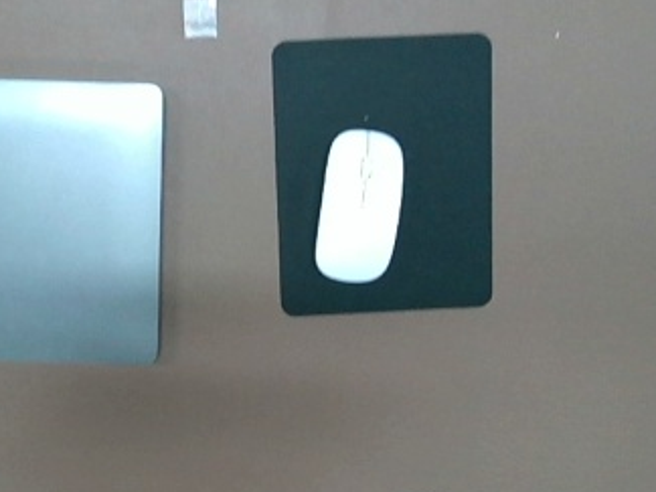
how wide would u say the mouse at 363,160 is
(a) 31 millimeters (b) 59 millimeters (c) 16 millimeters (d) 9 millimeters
b
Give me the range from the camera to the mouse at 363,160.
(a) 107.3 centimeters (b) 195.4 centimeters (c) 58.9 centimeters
c
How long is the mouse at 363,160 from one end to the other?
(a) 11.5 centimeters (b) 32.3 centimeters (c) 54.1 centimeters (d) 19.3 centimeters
a
